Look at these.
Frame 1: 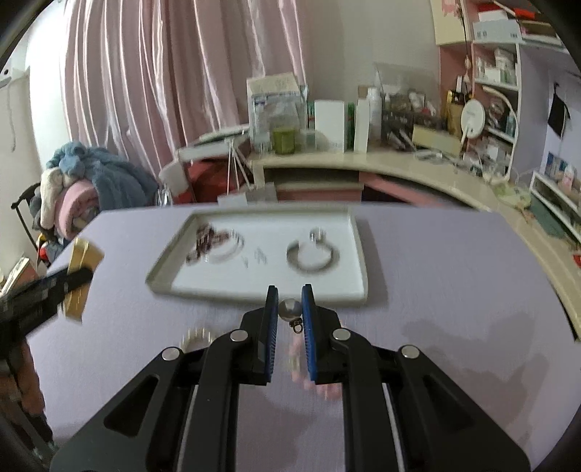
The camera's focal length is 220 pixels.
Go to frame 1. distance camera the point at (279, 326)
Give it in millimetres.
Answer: around 239mm
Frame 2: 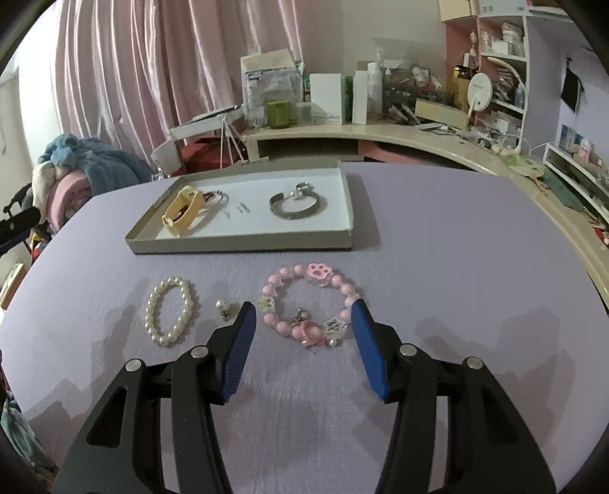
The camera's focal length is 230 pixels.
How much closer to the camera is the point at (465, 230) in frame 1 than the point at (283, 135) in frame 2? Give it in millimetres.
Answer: 341mm
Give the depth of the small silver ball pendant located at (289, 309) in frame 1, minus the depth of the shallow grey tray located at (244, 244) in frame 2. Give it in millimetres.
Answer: -126mm
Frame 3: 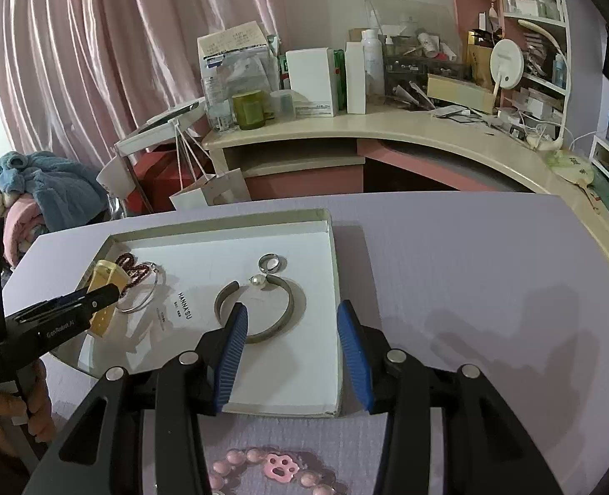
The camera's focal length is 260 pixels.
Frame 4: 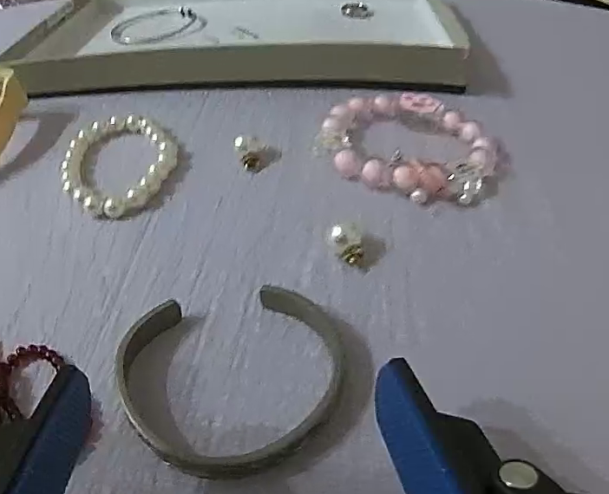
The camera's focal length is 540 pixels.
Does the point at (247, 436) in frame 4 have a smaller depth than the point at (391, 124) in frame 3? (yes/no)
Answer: yes
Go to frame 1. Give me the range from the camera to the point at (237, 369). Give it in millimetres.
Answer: around 60mm
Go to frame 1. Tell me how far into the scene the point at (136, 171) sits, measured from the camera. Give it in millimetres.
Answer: around 1023mm
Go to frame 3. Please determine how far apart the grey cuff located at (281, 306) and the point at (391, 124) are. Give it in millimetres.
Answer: around 525mm
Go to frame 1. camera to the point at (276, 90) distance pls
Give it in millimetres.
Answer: around 733mm
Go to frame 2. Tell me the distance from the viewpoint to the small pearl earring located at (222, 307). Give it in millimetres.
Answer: around 193mm
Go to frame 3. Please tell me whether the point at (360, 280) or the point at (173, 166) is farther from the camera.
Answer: the point at (173, 166)
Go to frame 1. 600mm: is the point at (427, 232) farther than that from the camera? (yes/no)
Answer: no
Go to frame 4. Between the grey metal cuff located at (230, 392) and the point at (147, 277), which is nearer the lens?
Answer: the grey metal cuff located at (230, 392)
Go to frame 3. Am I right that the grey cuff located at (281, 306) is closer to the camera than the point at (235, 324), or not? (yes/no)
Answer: no
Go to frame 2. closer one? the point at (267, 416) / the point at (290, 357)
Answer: the point at (267, 416)
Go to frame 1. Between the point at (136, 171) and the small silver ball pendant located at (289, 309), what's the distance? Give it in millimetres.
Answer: around 1324mm
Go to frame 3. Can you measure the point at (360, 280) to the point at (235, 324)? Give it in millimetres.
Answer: around 143mm
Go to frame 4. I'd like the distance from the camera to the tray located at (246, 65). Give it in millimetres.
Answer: around 288mm
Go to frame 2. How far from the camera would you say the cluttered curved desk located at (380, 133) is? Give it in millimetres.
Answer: around 643mm
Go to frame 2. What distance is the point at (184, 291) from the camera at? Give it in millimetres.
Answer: around 211mm
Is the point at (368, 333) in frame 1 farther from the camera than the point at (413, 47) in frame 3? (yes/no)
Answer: no
